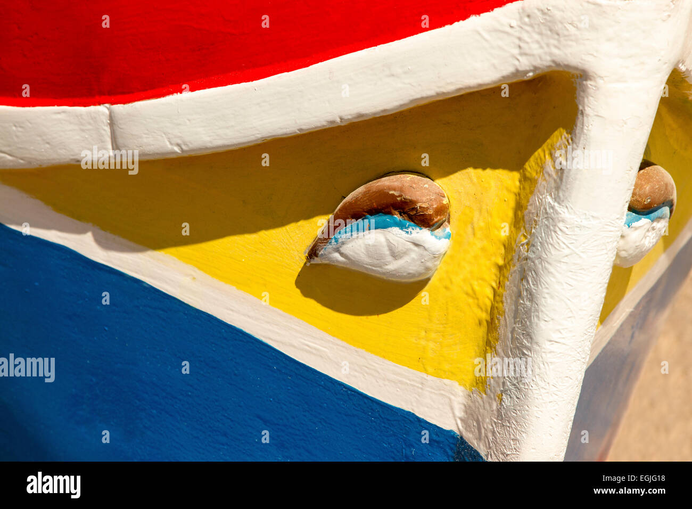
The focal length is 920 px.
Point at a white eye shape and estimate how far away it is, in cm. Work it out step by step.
Pixel: (388, 229)
Edges: (308, 250), (447, 214)
Size in the image = √((447 - 308)² + (250 - 214)²) = 144 px
Real size ≈ 12.5 cm
Depth = focal length × real size / size in the image = 920 × 12.5 / 144 = 79.9 cm
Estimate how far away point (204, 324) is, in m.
0.910
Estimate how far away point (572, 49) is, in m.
0.718
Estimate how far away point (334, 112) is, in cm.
76.5
